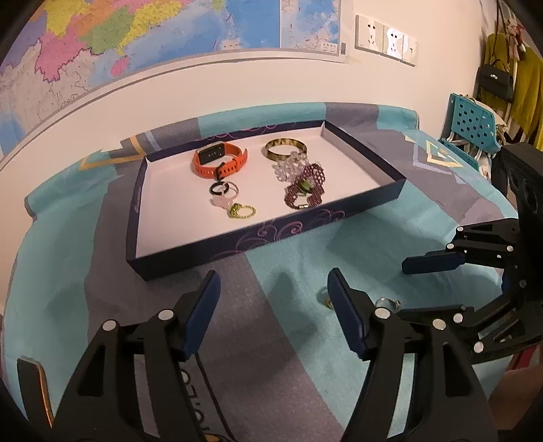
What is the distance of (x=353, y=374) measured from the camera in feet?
0.343

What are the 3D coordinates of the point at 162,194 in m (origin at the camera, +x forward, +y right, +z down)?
(0.230, -0.136, -0.031)

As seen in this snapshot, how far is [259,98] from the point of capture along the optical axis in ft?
1.105

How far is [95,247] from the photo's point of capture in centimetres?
17.1

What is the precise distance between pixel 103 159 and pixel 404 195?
0.474 meters

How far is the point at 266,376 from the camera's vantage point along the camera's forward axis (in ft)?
0.352

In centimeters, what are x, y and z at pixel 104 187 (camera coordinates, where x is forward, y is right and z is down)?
(25.1, -27.2, -5.0)

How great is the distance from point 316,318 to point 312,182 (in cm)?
15.2

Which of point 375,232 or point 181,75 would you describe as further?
point 181,75

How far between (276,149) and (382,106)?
359 millimetres

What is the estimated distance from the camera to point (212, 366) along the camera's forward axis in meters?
0.110

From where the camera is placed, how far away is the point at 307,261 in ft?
0.564

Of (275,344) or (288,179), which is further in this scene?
(288,179)

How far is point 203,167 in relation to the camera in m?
0.238

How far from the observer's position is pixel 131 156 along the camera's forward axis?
11.28 inches

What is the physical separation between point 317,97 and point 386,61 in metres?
0.238

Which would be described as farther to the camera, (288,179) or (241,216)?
(288,179)
